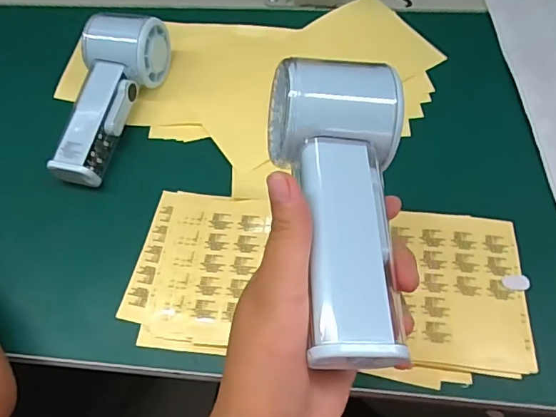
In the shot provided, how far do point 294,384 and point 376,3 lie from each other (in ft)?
1.30

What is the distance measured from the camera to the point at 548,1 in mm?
468

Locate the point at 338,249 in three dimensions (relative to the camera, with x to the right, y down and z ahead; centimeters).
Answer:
(2.6, 1.8, 21.1)

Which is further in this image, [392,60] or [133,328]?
[392,60]

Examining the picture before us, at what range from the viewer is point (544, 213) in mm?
368

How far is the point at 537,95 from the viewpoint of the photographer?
0.41 metres

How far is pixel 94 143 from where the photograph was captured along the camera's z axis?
0.38 meters

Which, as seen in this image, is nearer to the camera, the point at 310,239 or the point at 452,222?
the point at 310,239

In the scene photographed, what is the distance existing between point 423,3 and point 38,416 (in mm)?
579

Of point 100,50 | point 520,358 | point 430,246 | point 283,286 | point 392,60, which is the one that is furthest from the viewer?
point 392,60

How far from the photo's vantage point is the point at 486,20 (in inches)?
18.26

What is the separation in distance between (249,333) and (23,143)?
345 mm

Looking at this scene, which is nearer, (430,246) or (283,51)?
(430,246)

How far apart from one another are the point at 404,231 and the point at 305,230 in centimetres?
16.5

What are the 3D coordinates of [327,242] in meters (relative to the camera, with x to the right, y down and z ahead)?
(0.021, 0.014, 0.212)

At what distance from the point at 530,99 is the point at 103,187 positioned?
358 millimetres

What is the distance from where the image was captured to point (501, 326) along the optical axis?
0.32 metres

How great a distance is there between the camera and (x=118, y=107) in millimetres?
393

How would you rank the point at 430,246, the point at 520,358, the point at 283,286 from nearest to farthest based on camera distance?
the point at 283,286, the point at 520,358, the point at 430,246

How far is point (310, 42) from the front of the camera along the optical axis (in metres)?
0.45

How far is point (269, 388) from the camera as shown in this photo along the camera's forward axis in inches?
7.39

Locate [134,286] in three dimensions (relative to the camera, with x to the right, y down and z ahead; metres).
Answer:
(-0.103, 0.056, 0.348)

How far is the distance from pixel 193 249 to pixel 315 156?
0.16 meters
